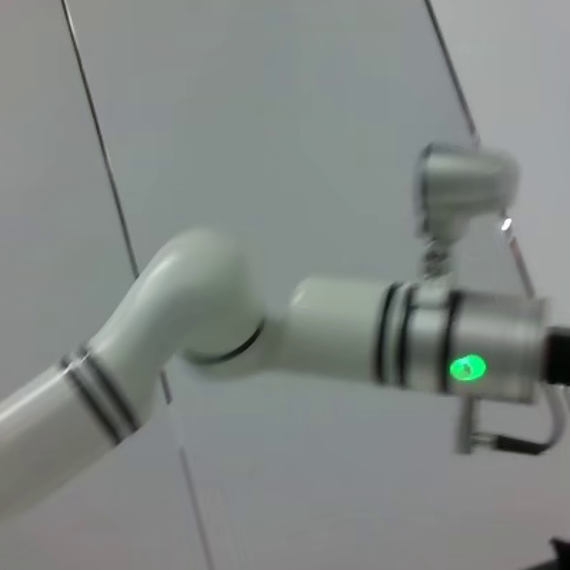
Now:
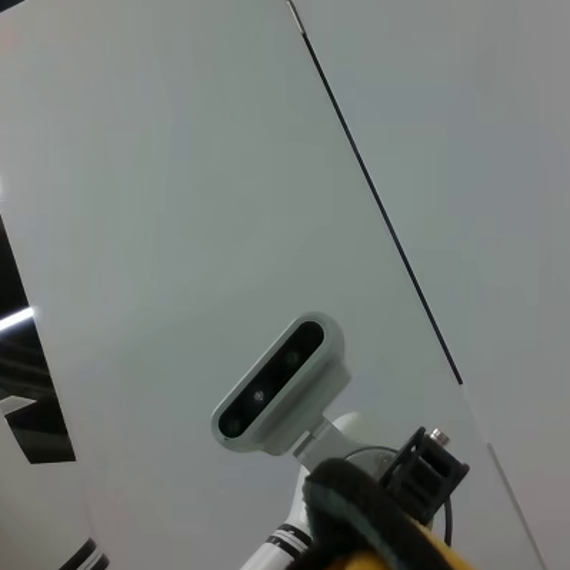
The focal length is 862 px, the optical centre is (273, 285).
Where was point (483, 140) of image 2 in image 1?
[208, 135]
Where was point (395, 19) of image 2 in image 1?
[145, 4]
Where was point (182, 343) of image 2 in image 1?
out of view
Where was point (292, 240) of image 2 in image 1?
[6, 188]
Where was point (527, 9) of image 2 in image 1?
[264, 29]
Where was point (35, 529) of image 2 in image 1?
out of view
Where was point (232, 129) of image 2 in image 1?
out of view
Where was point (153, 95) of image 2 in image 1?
out of view
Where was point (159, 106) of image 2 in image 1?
out of view
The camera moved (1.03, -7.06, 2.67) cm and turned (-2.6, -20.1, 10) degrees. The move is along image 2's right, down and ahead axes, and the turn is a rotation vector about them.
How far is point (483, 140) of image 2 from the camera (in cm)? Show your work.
Same point in image 1: (208, 135)
Lens distortion: small
Corrected for the turn = (208, 135) rotated by (2.6, 20.1, -10) degrees = (486, 76)
Parallax in y = 76 − 140 = -64 px
Pixels from centre = 76 − 285 = -209 px
Depth = (focal length × move down − pixels from centre × move ahead) / parallax = (862 × (-7.06) − (-209) × 2.67) / (-64) = (-6085.72 − (-558.03)) / (-64) = -5527.69 / (-64) = 86.4 cm
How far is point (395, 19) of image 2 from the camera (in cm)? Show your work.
Same point in image 1: (145, 4)
Lens distortion: small
Corrected for the turn = (145, 4) rotated by (2.6, 20.1, -10) degrees = (398, -40)
Parallax in y = -40 − 19 = -59 px
Pixels from centre = -40 − 285 = -325 px
Depth = (focal length × move down − pixels from centre × move ahead) / parallax = (862 × (-7.06) − (-325) × 2.67) / (-59) = (-6085.72 − (-867.75)) / (-59) = -5217.97 / (-59) = 88.4 cm
